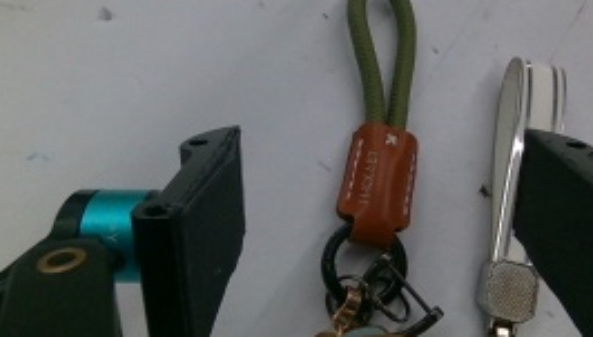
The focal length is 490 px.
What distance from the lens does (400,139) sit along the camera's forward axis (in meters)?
0.158

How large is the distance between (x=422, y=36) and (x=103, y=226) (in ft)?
0.475

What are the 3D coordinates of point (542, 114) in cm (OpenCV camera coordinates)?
(8.2, -1.8, 15.3)

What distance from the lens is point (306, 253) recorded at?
15.9cm

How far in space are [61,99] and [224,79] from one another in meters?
0.057

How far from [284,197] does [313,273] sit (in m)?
0.027

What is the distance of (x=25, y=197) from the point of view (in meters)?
0.164

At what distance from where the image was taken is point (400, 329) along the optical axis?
0.496ft

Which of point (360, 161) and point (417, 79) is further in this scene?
point (417, 79)

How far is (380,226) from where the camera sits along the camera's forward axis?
14.9cm

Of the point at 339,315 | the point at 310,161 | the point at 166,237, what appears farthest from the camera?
the point at 310,161

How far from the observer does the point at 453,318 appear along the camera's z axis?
0.153m

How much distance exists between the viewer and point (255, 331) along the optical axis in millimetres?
152

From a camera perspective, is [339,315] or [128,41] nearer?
[339,315]

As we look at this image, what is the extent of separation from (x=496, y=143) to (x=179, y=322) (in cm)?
13.3

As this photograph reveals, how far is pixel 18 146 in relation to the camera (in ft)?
0.556

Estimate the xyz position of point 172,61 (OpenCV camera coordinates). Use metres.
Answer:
(-0.045, -0.040, 0.180)

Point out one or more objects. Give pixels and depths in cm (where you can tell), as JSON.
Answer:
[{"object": "chrome key fob", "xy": [511, 193]}, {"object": "key strap", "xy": [380, 126], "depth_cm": 15.9}]
